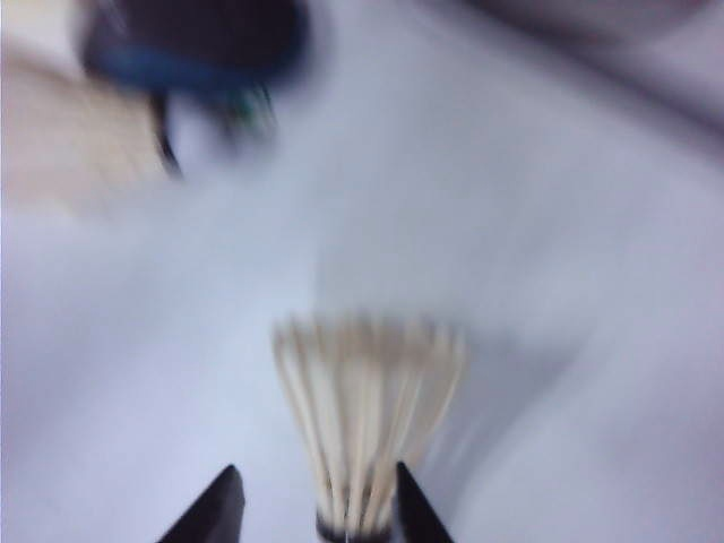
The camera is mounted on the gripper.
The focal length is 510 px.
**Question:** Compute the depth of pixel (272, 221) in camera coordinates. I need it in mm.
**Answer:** ~205 millimeters

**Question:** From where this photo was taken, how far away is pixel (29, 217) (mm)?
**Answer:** ~224 millimeters

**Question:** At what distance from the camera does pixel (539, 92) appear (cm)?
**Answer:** ~19.5 centimeters

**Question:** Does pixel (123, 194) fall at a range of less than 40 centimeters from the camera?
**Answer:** yes

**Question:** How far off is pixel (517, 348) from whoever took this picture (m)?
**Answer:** ~0.180 meters

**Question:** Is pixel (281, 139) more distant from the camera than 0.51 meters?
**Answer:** no

